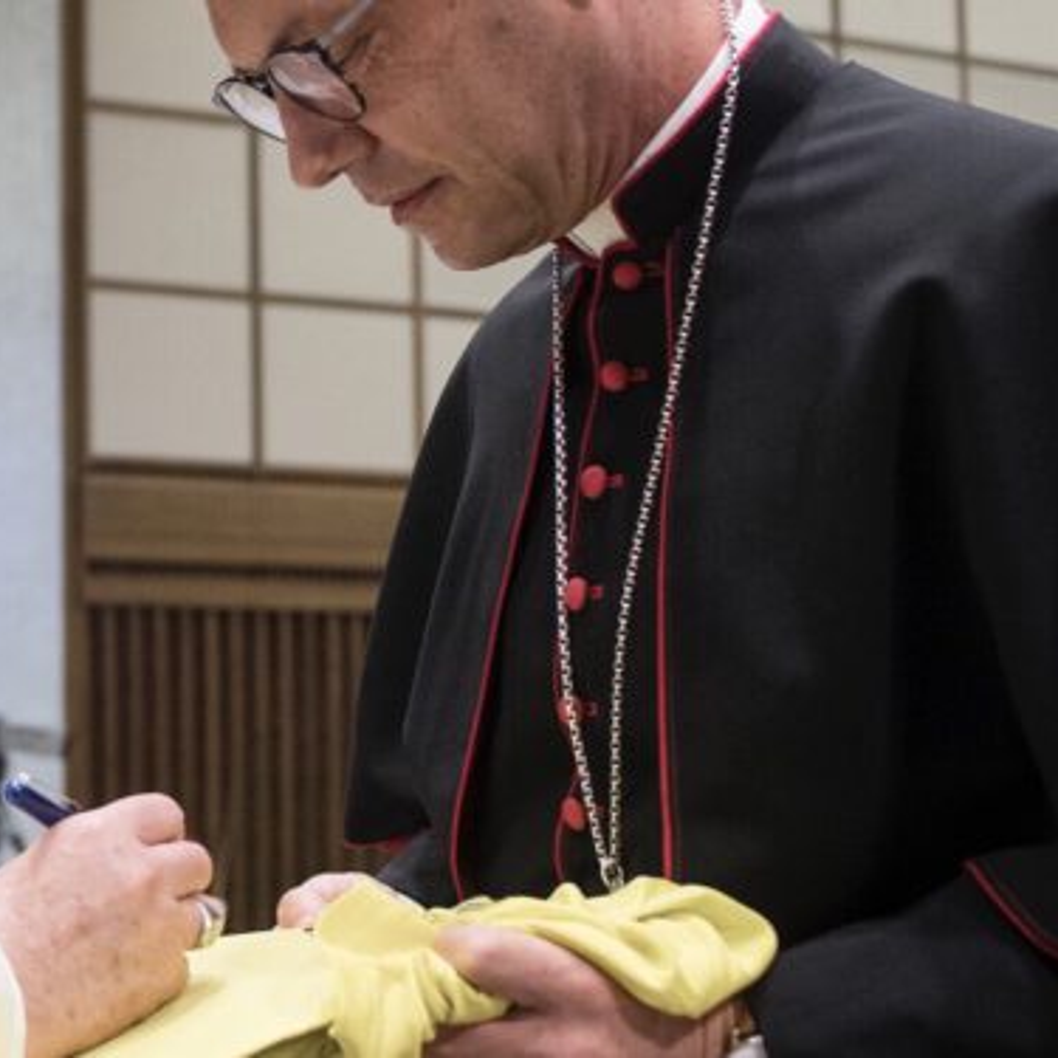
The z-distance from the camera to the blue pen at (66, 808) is 1.5 m.
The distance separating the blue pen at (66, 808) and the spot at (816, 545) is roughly 0.3 m.
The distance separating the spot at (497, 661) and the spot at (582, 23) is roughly 0.3 m.
